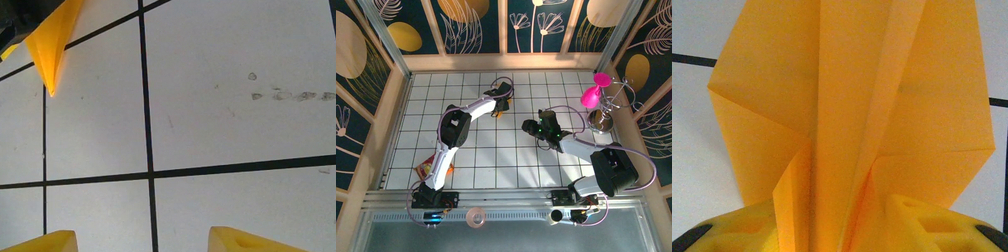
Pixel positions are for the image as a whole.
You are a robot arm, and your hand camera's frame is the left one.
Operator: If the hand keeps moving straight where it points, how far until the fingertips are level with the paper plane at pixel <58, 39>? Roughly is fine.
Robot: 17 centimeters
Operator: how much do we translate the arm in the plane normal to the approach direction to target the paper plane at pixel <58, 39>
Roughly is fine.
Robot: left: 6 centimeters, then up: 2 centimeters
